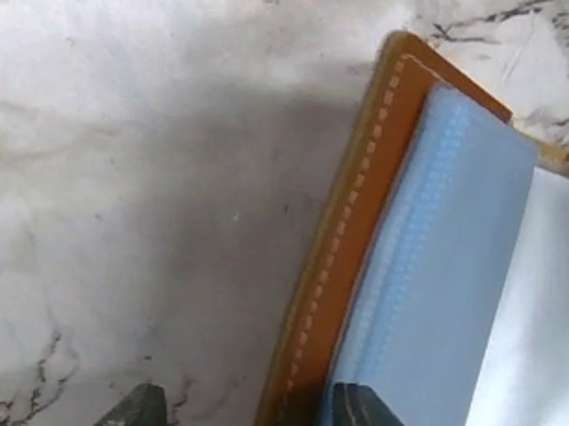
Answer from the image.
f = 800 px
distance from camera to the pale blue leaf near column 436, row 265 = 153 mm.
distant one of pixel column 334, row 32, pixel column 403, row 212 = Pixel column 334, row 32.
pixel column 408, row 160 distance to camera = 147 mm.
